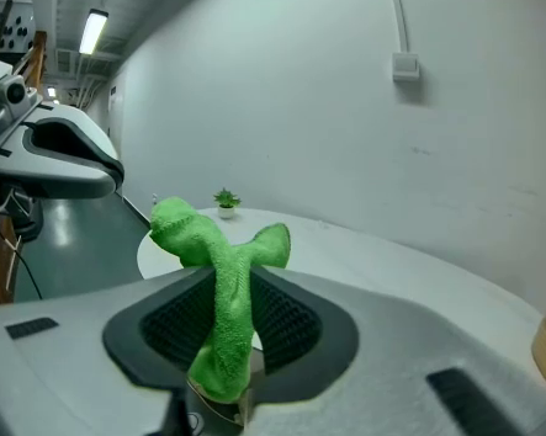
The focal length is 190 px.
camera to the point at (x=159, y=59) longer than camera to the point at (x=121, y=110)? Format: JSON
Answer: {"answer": false}
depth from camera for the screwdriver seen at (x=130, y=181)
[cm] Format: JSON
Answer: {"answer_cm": null}
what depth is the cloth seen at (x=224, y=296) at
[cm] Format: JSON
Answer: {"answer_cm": 10.8}
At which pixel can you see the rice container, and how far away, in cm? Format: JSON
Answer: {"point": null, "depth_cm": null}
